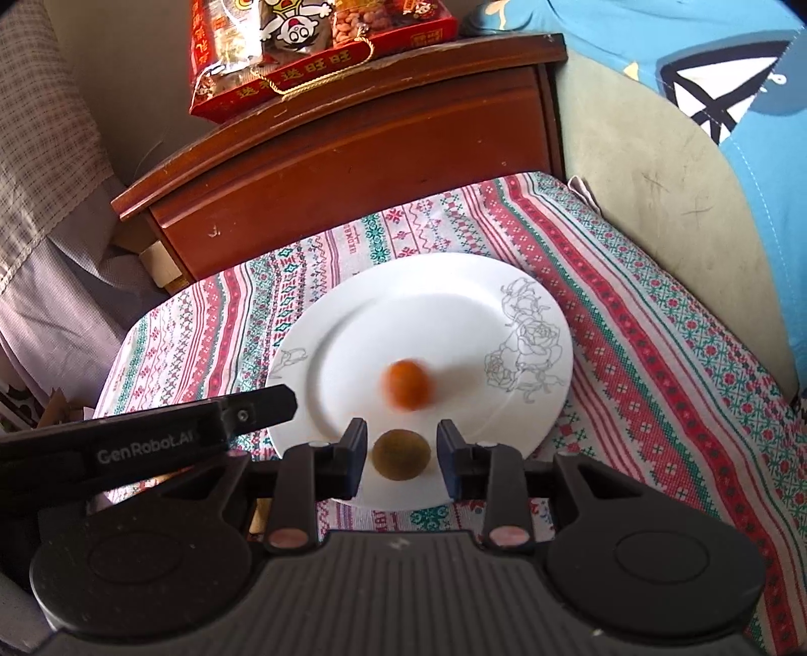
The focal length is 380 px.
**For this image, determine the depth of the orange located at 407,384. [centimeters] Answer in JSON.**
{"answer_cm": 21.3}

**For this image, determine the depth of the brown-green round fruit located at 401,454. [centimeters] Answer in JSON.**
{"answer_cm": 14.2}

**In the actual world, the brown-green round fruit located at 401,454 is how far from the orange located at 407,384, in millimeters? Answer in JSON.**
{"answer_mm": 74}

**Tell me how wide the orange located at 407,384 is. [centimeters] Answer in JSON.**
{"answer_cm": 3.0}

